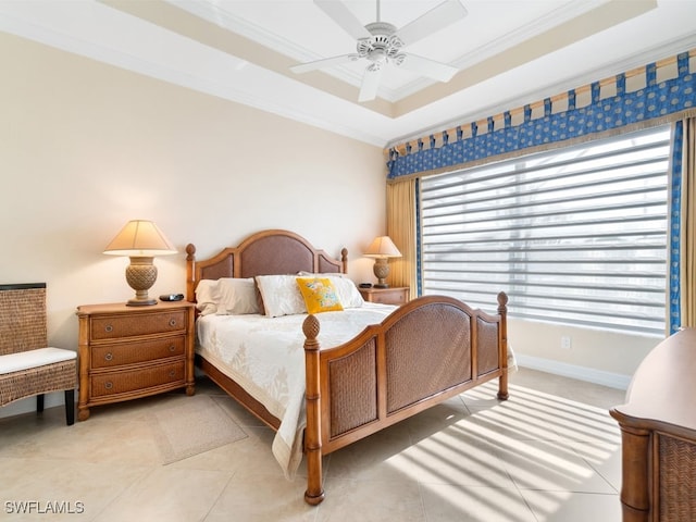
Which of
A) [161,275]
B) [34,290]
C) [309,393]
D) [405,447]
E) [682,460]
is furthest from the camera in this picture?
[161,275]

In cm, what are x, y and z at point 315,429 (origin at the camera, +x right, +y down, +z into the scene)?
(-15, 78, 161)

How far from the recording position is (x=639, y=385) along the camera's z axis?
0.97 metres

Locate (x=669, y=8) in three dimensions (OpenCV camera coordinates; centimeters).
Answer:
(213, -168, 229)

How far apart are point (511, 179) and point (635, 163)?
1.06 meters

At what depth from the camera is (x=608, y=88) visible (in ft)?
9.95

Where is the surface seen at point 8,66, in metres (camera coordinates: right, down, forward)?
(-2.44, -1.39, 2.47)

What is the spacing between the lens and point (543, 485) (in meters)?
1.74

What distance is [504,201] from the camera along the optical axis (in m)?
3.83

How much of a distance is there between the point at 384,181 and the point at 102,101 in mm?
3343

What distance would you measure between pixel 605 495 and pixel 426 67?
2.72m

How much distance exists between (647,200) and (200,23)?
3.90m

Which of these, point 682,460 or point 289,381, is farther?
point 289,381

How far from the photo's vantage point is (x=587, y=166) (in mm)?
3230

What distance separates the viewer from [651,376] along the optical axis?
104cm

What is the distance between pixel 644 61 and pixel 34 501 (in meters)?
4.92

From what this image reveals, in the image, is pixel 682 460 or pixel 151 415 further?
pixel 151 415

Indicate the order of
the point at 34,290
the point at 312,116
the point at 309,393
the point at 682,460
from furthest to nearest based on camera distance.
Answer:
the point at 312,116
the point at 34,290
the point at 309,393
the point at 682,460

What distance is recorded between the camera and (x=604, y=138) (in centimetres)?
306

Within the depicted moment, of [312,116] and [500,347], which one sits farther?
[312,116]

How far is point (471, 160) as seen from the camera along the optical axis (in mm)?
3971

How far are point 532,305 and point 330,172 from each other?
277 cm

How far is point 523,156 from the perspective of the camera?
3.58 meters
